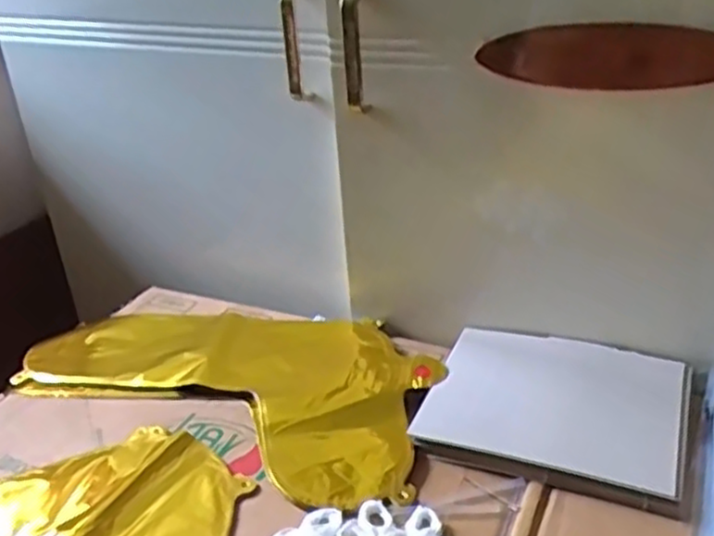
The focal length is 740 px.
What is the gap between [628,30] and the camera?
1.804ft

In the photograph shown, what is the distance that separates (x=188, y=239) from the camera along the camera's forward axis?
1.622m

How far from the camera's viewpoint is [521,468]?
0.561 m

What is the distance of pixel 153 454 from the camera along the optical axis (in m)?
0.587

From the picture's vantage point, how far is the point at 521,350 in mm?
670

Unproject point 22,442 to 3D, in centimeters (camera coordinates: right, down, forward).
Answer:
(-28.1, 14.7, 61.8)

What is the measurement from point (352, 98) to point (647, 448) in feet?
1.224

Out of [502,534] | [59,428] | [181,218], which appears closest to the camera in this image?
[502,534]

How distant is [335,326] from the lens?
30.58 inches

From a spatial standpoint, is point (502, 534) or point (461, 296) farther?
point (461, 296)

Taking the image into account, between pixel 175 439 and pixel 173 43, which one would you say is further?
pixel 173 43

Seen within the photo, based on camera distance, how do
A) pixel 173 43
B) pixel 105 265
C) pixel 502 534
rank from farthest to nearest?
pixel 173 43, pixel 105 265, pixel 502 534

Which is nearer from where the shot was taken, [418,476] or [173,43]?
[418,476]

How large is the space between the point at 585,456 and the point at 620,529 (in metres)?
0.059

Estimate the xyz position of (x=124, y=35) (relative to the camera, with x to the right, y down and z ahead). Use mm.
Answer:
(-411, -411, 1305)

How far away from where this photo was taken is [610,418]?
0.583 meters

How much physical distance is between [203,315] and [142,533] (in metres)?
0.317

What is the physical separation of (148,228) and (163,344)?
848mm

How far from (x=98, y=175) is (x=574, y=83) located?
1005 mm

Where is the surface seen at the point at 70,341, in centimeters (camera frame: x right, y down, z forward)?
(-29.9, 7.6, 76.9)

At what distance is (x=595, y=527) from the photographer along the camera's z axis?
0.512 m

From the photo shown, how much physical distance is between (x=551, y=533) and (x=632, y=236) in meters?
0.350

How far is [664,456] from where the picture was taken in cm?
54.5
